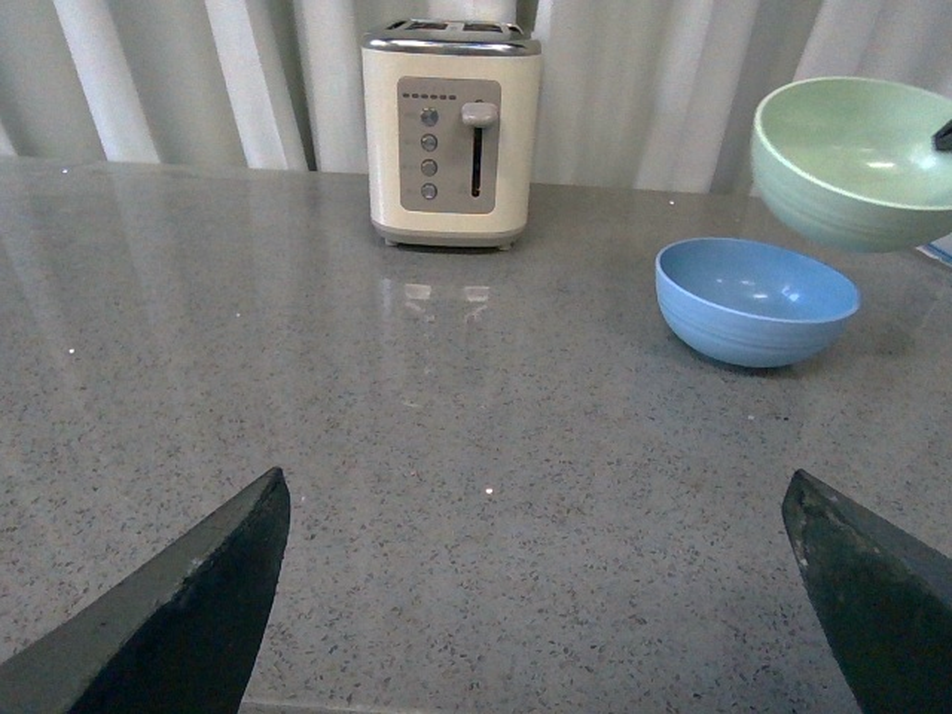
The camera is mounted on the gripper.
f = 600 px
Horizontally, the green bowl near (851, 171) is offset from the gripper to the right.
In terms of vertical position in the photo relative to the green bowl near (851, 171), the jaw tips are further down.
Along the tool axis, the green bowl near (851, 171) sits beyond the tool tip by 341 mm.
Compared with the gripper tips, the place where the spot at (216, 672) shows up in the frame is lower.
